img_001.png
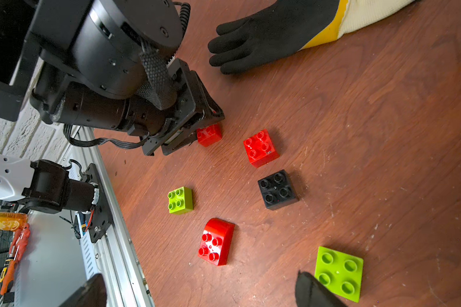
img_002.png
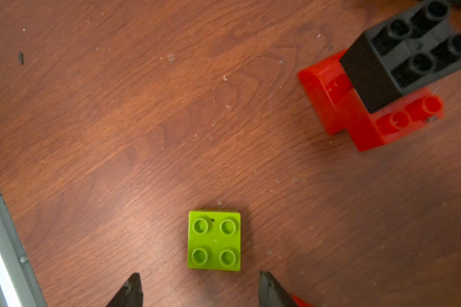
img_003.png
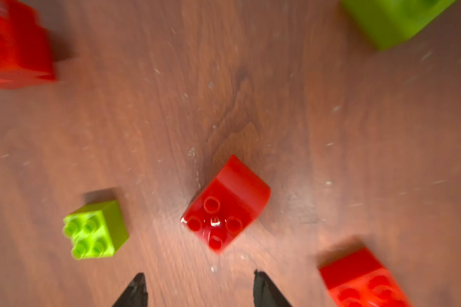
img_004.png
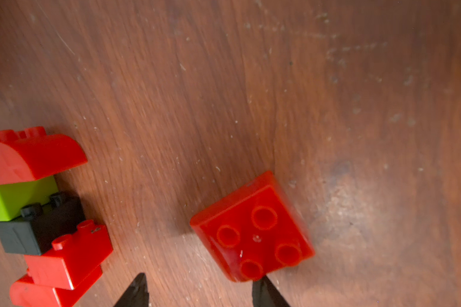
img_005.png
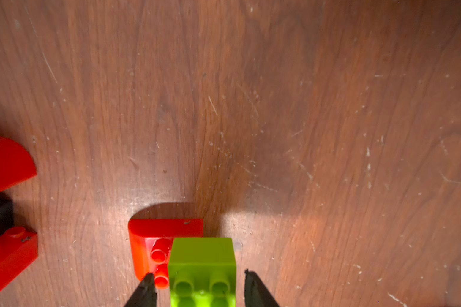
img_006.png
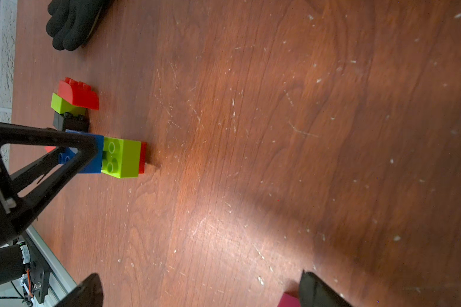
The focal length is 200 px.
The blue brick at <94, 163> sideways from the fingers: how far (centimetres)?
9.8 left
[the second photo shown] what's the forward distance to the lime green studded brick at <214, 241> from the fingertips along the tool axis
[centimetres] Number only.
2.7
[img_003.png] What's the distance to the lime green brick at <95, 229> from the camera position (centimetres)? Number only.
13.6
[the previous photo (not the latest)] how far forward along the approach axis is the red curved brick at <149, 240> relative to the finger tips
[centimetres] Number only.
2.3
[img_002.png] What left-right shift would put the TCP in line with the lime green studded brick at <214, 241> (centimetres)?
0.7 right
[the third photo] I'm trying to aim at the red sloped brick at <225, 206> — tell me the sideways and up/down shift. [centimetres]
1.2 right, 2.1 up
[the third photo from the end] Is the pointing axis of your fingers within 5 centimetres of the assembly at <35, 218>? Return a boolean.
False
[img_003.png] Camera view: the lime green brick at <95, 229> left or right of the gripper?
left
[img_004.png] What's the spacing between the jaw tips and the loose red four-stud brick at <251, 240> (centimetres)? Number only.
3.4
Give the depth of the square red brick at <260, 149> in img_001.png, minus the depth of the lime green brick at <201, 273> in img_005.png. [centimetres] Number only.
14.7
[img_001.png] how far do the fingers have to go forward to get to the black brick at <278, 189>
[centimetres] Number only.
12.0
